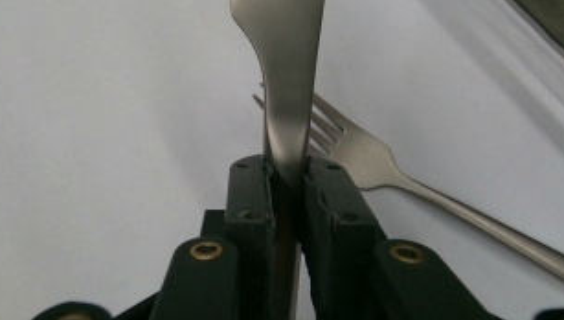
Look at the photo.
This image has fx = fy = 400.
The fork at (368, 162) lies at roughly 162 mm from the camera.
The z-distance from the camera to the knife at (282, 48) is 85 mm.
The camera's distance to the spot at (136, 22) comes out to 184 mm.
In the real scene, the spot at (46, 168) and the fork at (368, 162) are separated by 134 mm, point to point.
